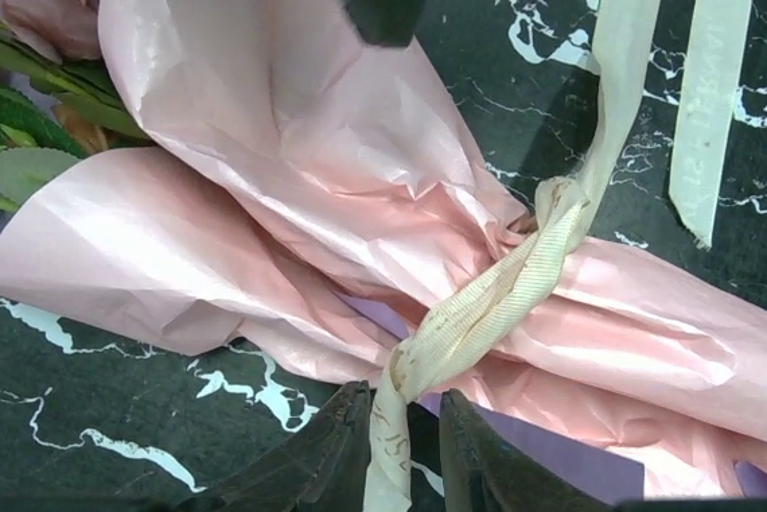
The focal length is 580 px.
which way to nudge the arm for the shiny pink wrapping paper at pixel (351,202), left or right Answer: The answer is left.
